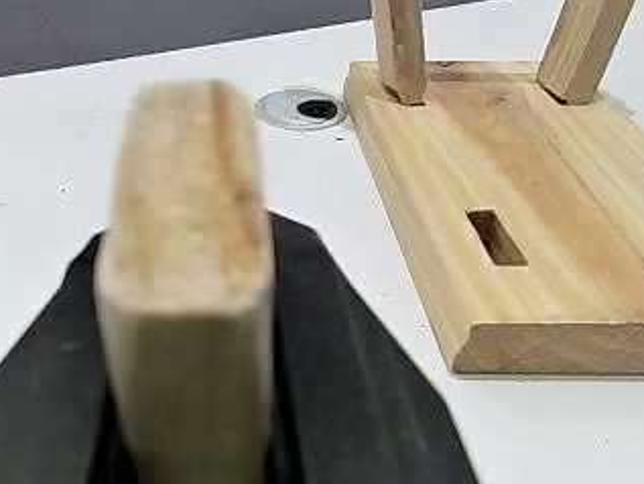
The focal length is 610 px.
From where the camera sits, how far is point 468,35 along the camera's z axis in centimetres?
53.7

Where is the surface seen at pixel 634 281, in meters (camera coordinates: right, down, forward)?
(0.111, 0.014, 0.238)

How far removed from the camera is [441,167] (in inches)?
11.76

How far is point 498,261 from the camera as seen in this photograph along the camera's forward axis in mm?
263

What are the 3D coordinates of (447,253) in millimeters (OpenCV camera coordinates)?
(48, 4, 245)

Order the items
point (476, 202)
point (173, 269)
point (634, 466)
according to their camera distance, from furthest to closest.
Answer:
1. point (476, 202)
2. point (634, 466)
3. point (173, 269)

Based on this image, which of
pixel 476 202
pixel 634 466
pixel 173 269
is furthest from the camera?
pixel 476 202

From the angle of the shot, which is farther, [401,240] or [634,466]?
[401,240]

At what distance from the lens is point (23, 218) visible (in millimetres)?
270

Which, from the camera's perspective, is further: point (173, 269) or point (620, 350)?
point (620, 350)

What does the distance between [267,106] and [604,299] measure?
0.768ft

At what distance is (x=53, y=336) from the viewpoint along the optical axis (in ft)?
0.209

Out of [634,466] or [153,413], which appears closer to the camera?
[153,413]

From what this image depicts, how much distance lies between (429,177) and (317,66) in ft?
0.664

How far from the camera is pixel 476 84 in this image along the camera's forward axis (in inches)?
15.29

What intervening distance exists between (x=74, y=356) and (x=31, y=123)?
33.1 centimetres

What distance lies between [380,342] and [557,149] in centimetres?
28.3

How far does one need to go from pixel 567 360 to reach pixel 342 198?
4.96 inches

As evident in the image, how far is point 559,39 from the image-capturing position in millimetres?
380

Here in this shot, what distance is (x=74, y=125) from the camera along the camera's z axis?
349 mm

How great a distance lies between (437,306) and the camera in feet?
0.769

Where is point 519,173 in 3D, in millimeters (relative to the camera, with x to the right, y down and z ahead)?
(91, -32, 299)

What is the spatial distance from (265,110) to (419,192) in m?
0.143
